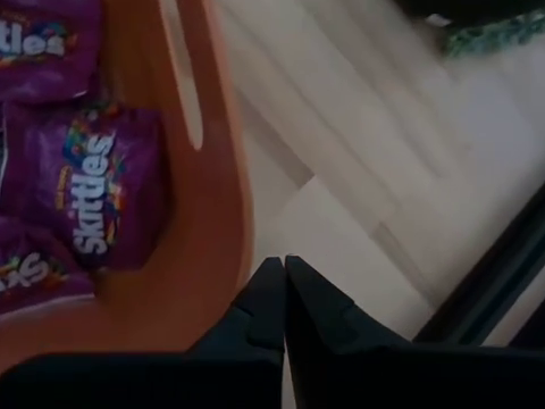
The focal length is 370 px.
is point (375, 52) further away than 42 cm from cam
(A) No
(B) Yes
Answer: A
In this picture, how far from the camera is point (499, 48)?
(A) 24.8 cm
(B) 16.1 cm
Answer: A
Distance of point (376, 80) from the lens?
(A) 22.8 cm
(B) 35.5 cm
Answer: A
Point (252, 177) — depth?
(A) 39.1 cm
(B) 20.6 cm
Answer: B
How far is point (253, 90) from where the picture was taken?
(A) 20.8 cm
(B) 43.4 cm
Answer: A
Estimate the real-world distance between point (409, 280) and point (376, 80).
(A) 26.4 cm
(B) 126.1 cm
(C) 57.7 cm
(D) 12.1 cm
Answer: D
